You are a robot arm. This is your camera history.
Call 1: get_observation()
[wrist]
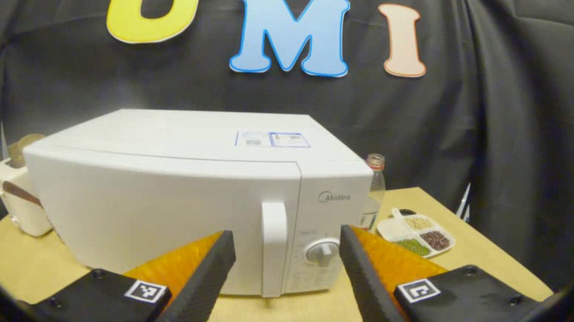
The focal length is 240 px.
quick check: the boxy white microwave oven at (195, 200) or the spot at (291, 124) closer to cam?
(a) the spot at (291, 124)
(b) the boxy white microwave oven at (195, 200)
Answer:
(b)
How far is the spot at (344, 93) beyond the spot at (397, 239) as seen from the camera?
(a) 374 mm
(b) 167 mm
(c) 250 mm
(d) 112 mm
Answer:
(c)
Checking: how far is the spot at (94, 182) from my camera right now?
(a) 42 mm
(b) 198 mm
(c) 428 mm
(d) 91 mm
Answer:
(b)
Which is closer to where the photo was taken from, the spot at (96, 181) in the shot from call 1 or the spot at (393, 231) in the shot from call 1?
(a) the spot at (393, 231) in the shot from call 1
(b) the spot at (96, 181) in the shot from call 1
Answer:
(b)
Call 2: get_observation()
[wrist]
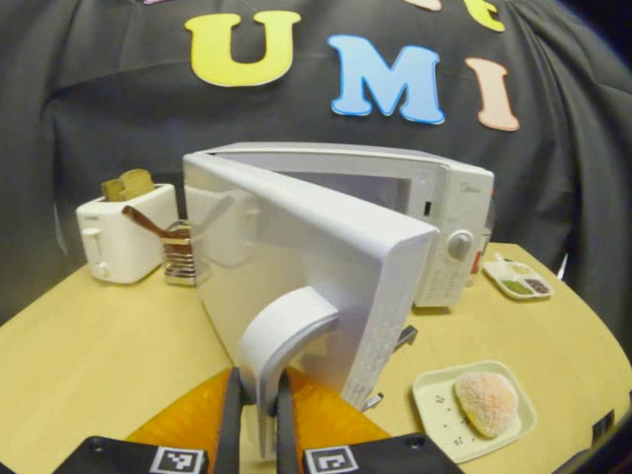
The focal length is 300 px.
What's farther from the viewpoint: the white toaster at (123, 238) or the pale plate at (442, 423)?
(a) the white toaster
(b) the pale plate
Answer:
(a)
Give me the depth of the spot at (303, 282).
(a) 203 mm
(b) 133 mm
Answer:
(b)
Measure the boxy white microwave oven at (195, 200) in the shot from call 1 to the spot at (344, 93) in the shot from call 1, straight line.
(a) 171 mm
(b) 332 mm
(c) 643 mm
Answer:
(c)
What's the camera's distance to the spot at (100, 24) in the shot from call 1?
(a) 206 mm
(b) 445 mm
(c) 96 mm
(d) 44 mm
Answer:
(b)
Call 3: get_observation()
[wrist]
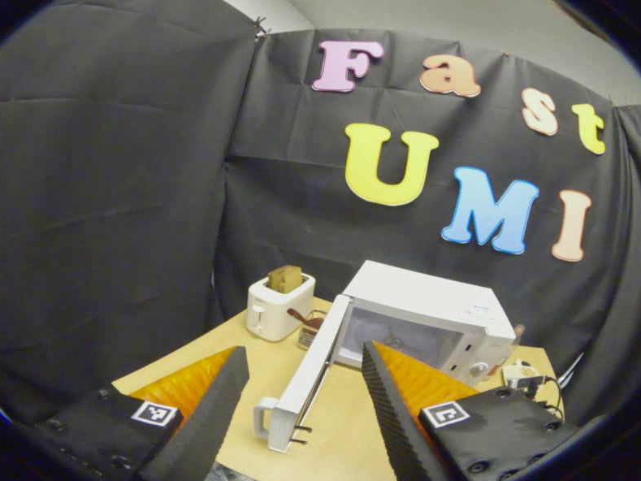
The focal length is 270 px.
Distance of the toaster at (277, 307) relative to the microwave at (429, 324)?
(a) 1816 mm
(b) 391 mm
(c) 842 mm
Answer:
(b)
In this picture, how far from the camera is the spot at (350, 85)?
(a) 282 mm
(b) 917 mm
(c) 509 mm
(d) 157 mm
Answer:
(b)
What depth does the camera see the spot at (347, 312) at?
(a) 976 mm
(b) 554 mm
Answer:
(b)
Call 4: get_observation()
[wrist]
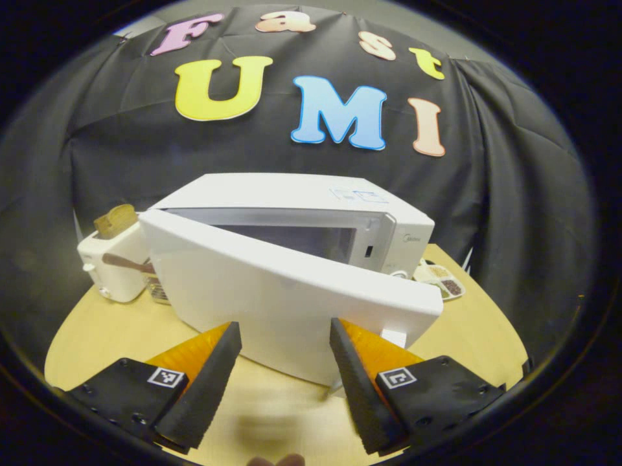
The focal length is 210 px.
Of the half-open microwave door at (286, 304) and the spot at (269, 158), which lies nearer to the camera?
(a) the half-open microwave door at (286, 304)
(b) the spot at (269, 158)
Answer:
(a)
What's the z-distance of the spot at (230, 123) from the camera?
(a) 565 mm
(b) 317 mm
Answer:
(a)
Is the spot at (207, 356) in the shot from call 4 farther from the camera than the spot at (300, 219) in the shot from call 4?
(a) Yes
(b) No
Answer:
(b)
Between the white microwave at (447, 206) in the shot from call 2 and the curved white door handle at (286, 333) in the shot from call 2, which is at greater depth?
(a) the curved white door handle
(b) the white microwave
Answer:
(b)
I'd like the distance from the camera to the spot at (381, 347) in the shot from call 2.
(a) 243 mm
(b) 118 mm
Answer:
(b)
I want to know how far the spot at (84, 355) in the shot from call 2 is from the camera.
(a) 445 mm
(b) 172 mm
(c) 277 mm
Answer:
(c)
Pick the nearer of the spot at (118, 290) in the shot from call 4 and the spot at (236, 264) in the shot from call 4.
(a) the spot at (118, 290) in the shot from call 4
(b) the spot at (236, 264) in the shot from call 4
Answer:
(b)
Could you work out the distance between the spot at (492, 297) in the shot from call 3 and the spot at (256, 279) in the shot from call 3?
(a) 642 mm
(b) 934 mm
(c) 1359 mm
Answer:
(b)
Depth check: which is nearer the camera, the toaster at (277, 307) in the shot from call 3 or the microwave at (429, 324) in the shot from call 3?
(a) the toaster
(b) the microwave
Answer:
(b)
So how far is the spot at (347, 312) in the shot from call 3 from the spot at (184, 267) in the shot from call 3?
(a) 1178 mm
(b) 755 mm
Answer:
(b)
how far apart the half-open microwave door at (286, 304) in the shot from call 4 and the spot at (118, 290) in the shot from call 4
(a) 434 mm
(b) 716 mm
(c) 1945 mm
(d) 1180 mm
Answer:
(a)
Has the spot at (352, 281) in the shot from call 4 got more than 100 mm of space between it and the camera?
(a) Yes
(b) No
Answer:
(a)
